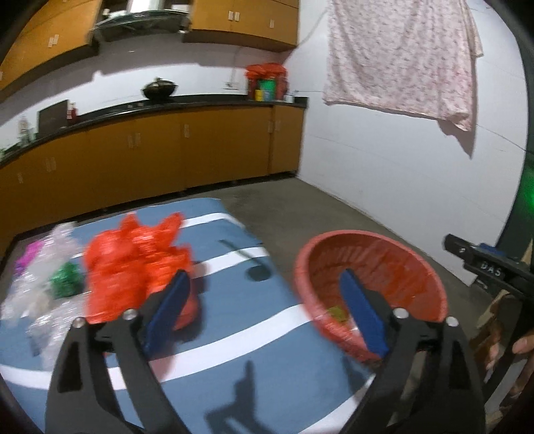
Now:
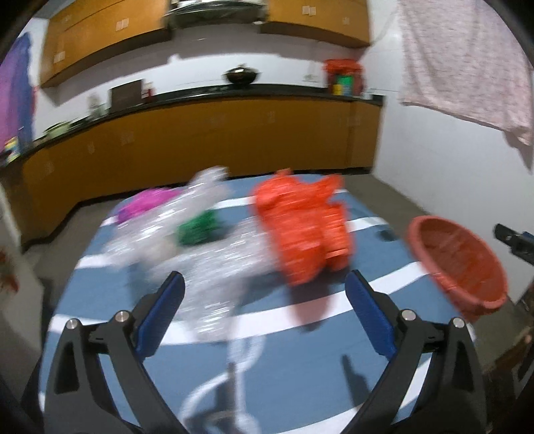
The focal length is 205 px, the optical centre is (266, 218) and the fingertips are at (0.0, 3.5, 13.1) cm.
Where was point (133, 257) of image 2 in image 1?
[18, 313]
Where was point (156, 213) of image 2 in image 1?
[28, 270]
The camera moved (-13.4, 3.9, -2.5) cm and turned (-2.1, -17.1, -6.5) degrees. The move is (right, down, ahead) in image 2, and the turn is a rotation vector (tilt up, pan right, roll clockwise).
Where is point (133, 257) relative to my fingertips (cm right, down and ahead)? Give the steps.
In image 1: (18, 313)
Lens distortion: too large to triangulate
Depth ≈ 19.7 cm
Right of the camera ≈ -15.2 cm
Down from the camera ≈ 4.5 cm
Offset = (right, down, depth) − fingertips = (-15.2, 4.5, 19.7) − (0.0, 3.5, 13.1) = (-15.2, 1.0, 6.6) cm
If I closed now, would that point be between the fingertips? no
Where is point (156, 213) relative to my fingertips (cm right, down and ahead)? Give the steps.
In image 1: (28, 270)
Lens distortion: too large to triangulate
Depth ≈ 24.4 cm
Right of the camera ≈ -14.6 cm
Down from the camera ≈ -0.7 cm
Offset = (right, down, depth) − fingertips = (-14.6, -0.7, 24.4) − (0.0, 3.5, 13.1) = (-14.6, -4.2, 11.3) cm
If I closed now, would that point be between the fingertips? no
